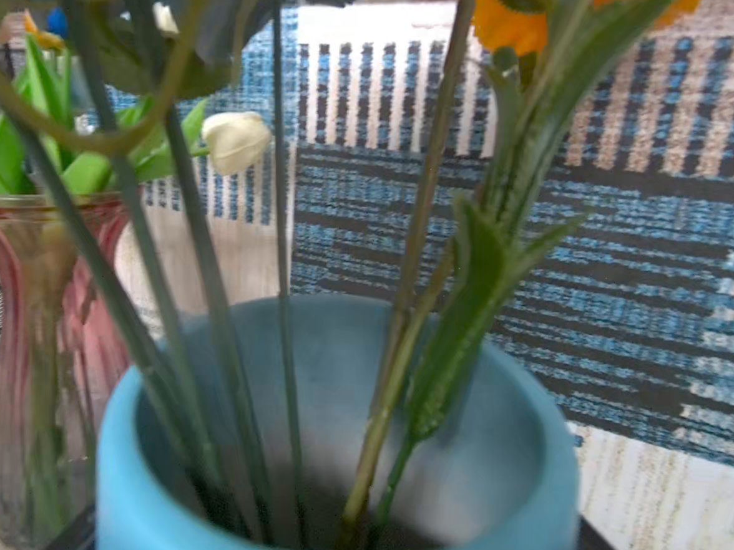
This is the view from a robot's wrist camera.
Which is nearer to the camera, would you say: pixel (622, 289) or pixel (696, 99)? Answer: pixel (696, 99)
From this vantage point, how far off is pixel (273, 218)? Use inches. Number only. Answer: 12.4
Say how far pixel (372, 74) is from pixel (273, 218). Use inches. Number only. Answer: 4.7
